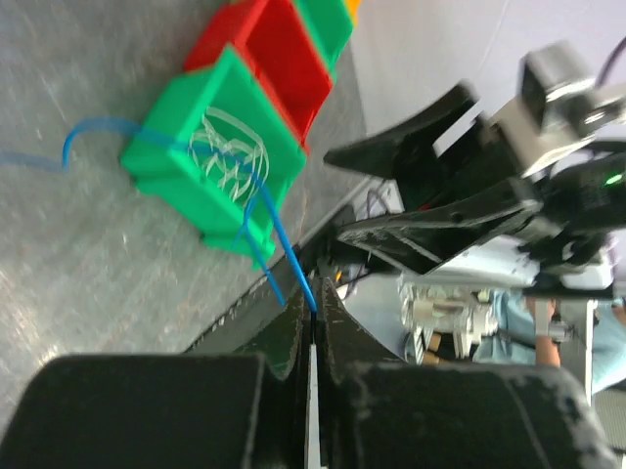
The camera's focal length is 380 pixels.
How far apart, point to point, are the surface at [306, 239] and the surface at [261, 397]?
53.0 cm
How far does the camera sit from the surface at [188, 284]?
37.4 cm
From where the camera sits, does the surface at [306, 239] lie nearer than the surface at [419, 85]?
yes
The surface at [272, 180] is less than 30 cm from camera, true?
no
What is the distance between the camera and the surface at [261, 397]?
3.5 cm
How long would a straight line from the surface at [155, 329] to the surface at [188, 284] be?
5.3 cm
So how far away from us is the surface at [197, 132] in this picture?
37.6 cm
